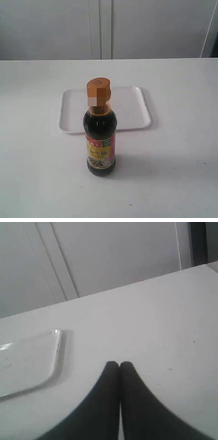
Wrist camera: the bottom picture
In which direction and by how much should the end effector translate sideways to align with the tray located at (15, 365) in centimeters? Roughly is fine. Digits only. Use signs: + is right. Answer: -20
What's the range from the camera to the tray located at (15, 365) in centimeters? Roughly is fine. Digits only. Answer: 48
